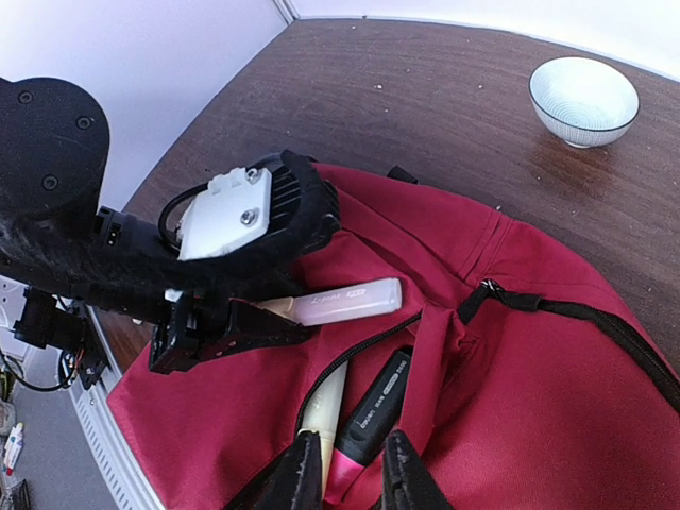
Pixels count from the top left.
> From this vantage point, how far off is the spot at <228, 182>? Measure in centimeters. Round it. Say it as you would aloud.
seventeen centimetres
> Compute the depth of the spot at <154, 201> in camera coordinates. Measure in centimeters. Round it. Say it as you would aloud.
fifty-six centimetres
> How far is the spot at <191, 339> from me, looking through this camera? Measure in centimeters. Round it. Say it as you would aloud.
sixteen centimetres
